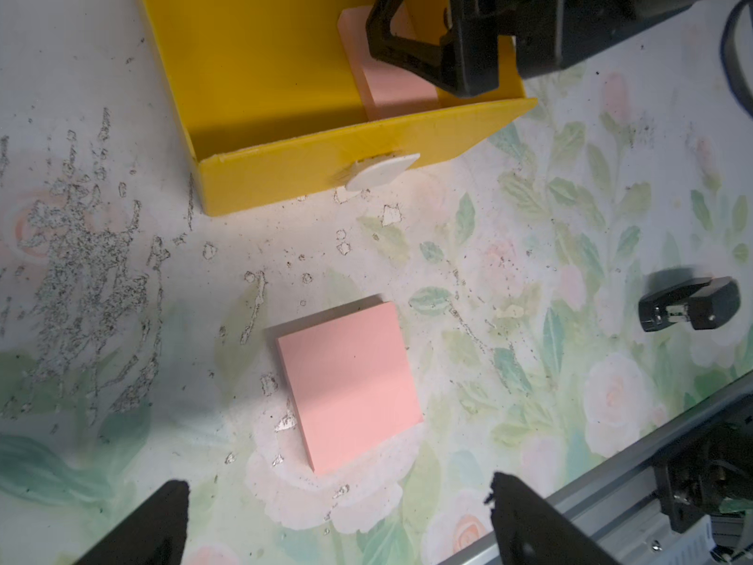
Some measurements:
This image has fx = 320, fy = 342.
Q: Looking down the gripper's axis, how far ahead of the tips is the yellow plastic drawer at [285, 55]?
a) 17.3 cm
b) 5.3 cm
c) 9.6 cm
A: a)
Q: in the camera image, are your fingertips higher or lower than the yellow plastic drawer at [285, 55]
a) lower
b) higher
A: a)
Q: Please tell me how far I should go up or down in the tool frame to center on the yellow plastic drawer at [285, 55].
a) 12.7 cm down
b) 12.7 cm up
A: b)
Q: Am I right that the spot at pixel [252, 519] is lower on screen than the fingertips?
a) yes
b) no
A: a)
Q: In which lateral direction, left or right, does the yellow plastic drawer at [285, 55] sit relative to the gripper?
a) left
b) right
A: a)
